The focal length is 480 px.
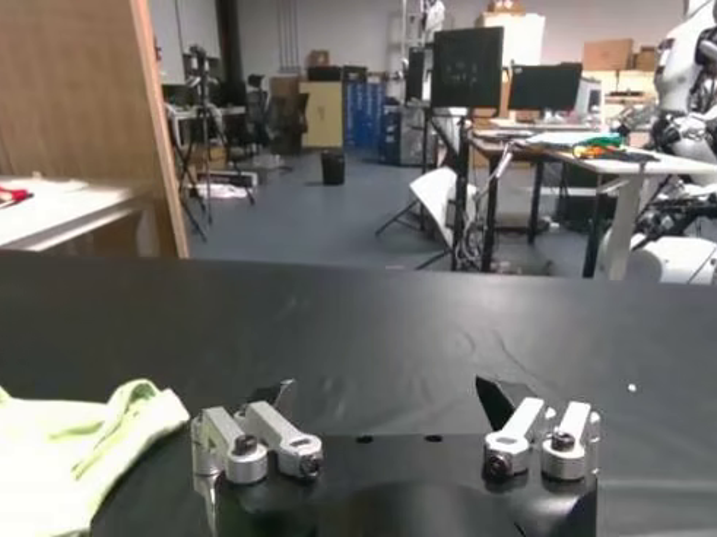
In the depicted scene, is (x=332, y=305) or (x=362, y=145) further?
(x=362, y=145)

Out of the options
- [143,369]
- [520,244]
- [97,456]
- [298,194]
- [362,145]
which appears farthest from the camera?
[362,145]

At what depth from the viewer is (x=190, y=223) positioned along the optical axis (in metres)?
3.655

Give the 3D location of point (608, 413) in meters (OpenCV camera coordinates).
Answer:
(0.185, 0.107, 0.348)

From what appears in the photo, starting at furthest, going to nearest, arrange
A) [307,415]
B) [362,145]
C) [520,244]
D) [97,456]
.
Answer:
1. [362,145]
2. [520,244]
3. [307,415]
4. [97,456]

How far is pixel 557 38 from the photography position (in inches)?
264.61

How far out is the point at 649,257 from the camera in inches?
96.19

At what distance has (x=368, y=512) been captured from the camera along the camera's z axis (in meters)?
0.134

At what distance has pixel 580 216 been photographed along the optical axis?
12.197ft

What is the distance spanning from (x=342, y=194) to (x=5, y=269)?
4.195 metres

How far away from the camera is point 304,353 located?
1.417 ft

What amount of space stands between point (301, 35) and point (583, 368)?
7.727 metres

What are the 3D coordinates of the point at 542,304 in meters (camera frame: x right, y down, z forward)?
(0.200, 0.039, 0.518)

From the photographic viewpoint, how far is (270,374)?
0.403 meters

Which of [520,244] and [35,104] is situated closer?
[35,104]

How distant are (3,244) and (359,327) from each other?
694 mm

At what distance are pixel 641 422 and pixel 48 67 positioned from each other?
1.656 meters

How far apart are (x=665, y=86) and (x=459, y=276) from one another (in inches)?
93.88

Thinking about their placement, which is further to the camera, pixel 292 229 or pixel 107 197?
pixel 292 229

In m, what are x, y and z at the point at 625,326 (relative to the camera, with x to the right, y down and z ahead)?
(0.265, 0.057, 0.470)

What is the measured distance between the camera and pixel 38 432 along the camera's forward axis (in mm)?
324

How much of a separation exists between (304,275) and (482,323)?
23.2cm

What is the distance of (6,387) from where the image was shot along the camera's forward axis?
38.8 cm
